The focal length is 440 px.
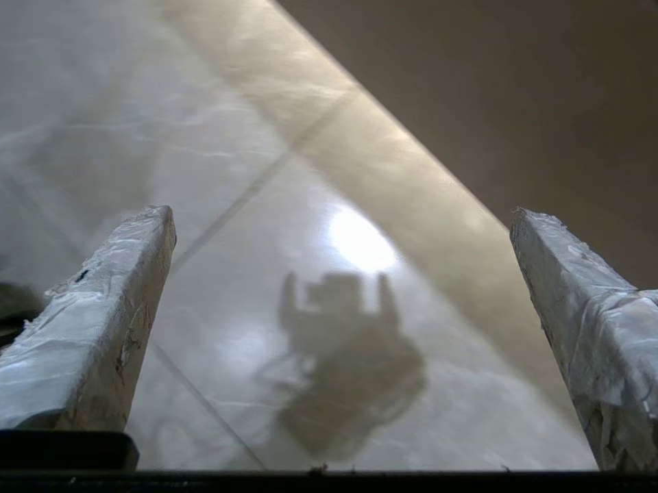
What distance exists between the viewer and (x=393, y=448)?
578 mm

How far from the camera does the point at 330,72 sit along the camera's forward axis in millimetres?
606

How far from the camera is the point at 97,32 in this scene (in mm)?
626

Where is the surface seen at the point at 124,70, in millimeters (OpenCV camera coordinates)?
(-294, -253, 621)

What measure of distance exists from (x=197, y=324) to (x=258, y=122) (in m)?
0.29

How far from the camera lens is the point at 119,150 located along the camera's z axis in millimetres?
617

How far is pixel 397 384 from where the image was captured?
1.908ft

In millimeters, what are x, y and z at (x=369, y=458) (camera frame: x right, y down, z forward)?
(53, 278, 579)

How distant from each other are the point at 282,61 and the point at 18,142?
0.41m

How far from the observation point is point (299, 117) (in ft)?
1.98

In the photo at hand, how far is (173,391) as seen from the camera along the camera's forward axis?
0.60 metres

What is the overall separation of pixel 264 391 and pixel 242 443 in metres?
0.08

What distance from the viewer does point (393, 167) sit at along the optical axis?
0.59 metres

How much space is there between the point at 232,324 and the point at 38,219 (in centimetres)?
32.6

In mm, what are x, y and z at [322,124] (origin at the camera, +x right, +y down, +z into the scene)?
(-9, -165, 601)

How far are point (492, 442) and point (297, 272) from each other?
1.090 feet

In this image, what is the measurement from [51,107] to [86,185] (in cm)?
13.0

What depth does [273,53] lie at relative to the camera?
609 mm
